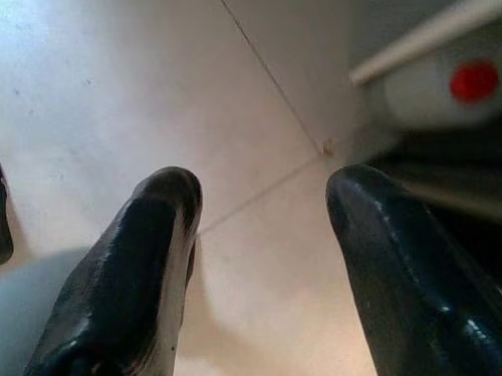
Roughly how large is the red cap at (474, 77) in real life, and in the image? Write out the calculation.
Actual size: about 4.6 cm
Opposite edges: (474, 61), (474, 102)
Size in the image = 102 - 61 = 41 px
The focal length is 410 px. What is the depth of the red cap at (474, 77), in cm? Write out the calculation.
Distance from the camera = focal length * actual size / size in the image = 410 * 4.6 / 41 = 46.0 cm
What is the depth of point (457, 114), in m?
0.490
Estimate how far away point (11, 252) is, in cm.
64.5
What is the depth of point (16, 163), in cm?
64.5
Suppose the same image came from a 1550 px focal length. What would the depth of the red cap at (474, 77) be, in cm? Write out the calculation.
Distance from the camera = focal length * actual size / size in the image = 1550 * 4.6 / 41 = 173.9 cm
